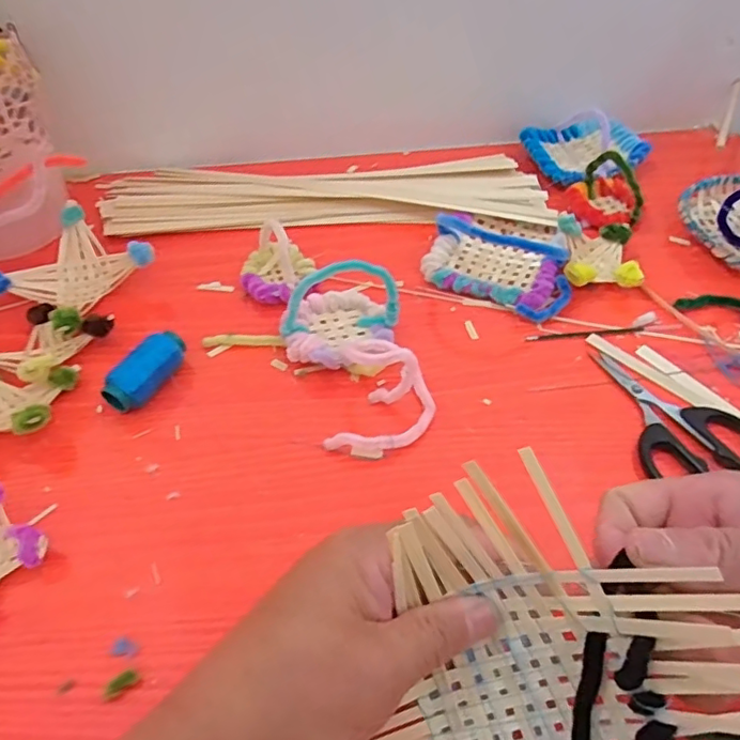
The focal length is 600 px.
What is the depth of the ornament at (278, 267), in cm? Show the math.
Edges: (293, 242), (246, 295)
Physical size ≈ 4.9 cm
Size in pixels = √((293 − 246)² + (295 − 242)²) = 71 px
Depth = focal length × physical size / size in pixels = 600 × 4.9 / 71 = 41.4 cm
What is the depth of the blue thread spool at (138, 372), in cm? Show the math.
Edges: (108, 404), (180, 337)
Physical size ≈ 5.9 cm
Size in pixels = √((180 − 108)² + (404 − 337)²) = 98 px
Depth = focal length × physical size / size in pixels = 600 × 5.9 / 98 = 36.1 cm
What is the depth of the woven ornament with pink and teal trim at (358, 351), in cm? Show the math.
Edges: (322, 267), (383, 454)
Physical size ≈ 11.8 cm
Size in pixels = √((383 − 322)² + (454 − 267)²) = 197 px
Depth = focal length × physical size / size in pixels = 600 × 11.8 / 197 = 35.9 cm
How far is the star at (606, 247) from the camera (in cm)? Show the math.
Edges: (564, 271), (643, 272)
Physical size ≈ 5.6 cm
Size in pixels = √((643 − 564)² + (272 − 271)²) = 79 px
Depth = focal length × physical size / size in pixels = 600 × 5.6 / 79 = 42.5 cm
